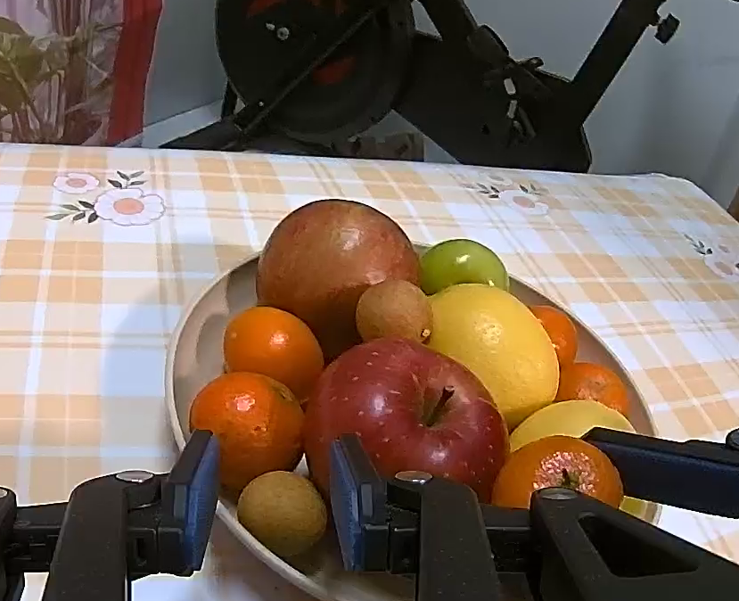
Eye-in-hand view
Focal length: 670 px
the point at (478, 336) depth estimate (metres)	0.231
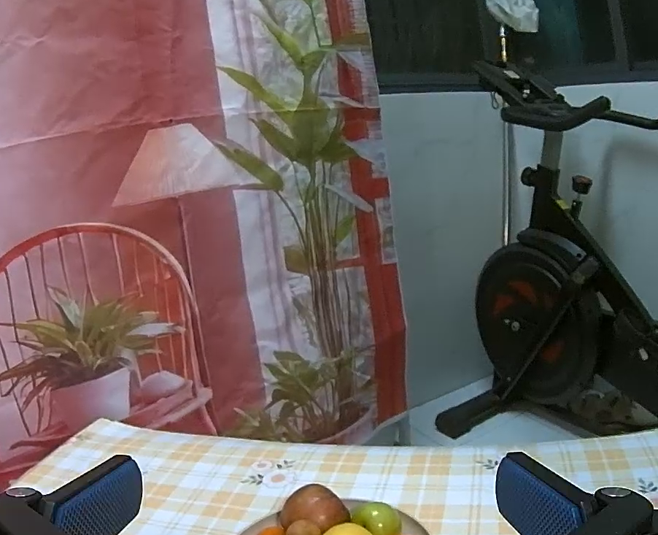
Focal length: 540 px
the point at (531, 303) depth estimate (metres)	1.433
